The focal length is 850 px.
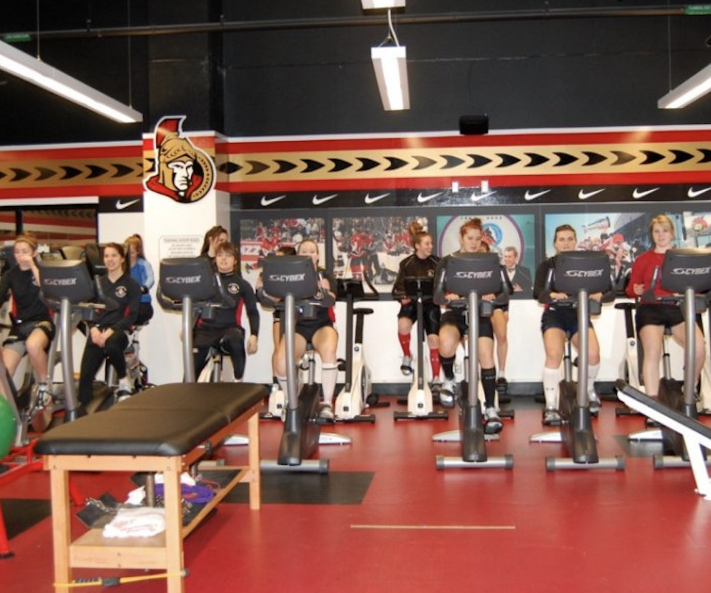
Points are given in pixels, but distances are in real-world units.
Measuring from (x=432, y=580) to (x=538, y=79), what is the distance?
6.92 metres

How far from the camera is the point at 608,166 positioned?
9164 millimetres

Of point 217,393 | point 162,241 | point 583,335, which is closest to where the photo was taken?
point 217,393

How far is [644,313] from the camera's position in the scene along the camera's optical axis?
638cm

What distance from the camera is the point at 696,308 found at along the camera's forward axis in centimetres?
545

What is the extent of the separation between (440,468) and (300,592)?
2242mm

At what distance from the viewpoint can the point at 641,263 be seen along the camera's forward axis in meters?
6.61

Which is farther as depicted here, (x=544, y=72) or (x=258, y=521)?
(x=544, y=72)

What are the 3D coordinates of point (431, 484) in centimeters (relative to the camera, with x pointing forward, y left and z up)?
(532, -48, -118)

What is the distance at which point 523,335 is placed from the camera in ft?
29.8

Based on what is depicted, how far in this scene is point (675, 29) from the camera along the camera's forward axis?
9.20 m

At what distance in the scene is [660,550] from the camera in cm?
402

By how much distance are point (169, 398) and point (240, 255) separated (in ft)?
17.5

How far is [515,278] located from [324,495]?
4665 mm

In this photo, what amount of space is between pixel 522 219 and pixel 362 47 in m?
2.63

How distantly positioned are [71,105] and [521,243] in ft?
17.9

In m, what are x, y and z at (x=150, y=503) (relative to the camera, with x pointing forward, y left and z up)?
(4.14, 1.00, -1.01)

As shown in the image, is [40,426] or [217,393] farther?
[40,426]

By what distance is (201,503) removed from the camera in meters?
4.24

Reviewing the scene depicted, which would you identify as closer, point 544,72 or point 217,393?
point 217,393

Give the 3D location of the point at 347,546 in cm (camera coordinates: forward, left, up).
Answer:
(415, 4, -122)

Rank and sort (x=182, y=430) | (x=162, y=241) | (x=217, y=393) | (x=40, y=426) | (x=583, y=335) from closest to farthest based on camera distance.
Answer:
1. (x=182, y=430)
2. (x=217, y=393)
3. (x=583, y=335)
4. (x=40, y=426)
5. (x=162, y=241)

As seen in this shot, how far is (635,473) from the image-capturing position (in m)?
5.52
